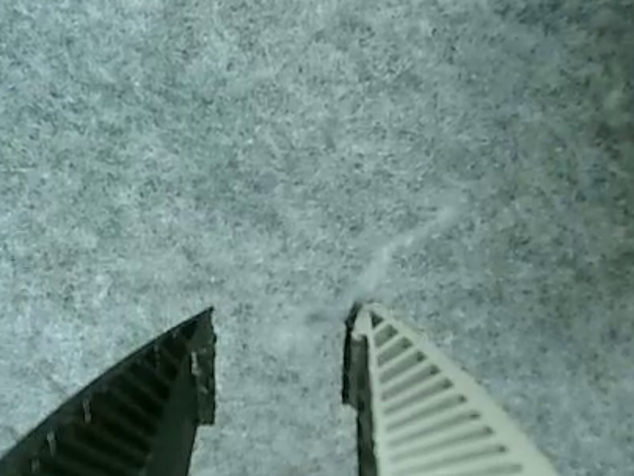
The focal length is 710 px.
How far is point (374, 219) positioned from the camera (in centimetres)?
16.0

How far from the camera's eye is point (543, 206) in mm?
161

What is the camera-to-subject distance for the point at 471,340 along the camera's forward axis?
6.46 inches

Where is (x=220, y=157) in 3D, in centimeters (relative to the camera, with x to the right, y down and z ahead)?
(-2.1, -1.8, 15.6)

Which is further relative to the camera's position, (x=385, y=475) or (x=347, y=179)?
(x=347, y=179)

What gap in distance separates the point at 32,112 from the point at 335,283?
7.8cm

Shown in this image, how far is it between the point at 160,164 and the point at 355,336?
0.203 ft

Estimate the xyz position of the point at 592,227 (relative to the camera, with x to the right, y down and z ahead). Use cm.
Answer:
(6.0, -0.2, 16.3)

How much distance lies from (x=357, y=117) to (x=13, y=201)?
7.9 centimetres

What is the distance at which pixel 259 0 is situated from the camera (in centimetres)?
15.3

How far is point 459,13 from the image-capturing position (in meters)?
0.155

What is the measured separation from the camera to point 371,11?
0.154m

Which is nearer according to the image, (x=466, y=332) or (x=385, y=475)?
(x=385, y=475)

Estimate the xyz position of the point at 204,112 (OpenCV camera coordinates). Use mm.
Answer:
(-25, -28, 155)

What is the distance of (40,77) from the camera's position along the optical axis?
0.152 metres

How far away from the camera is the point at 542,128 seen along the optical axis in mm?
159

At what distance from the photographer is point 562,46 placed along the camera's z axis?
6.20 inches

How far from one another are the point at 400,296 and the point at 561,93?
0.183ft

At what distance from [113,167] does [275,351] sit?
2.17 inches

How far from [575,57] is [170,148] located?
9.0 centimetres
